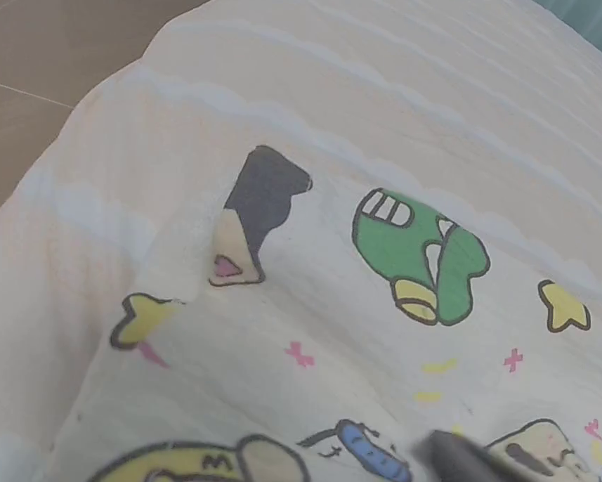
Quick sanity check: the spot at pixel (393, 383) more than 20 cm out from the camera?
no

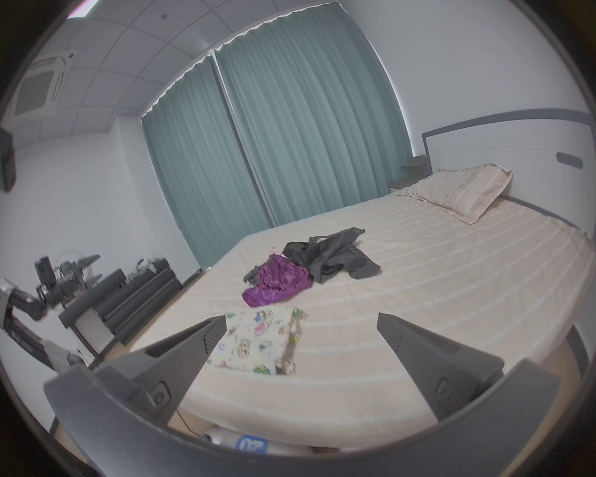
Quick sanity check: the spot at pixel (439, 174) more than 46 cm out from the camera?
yes

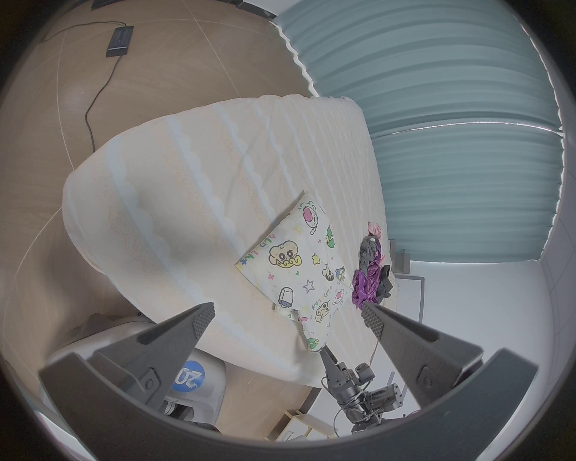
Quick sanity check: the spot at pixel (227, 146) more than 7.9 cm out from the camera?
yes

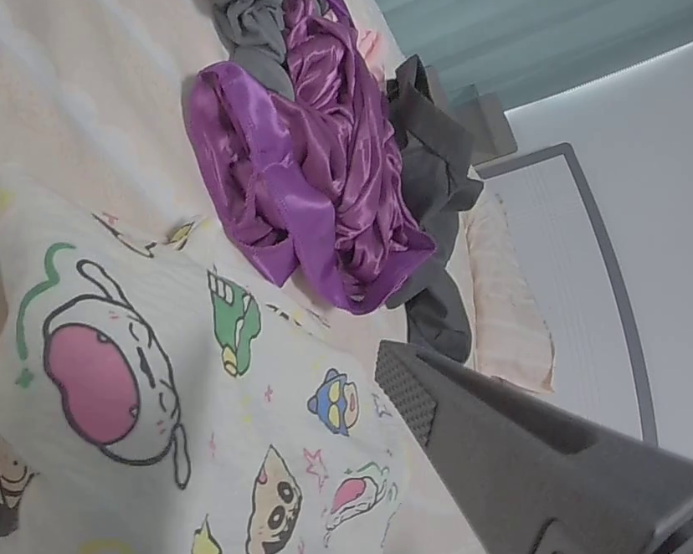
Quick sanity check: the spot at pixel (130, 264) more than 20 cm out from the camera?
no

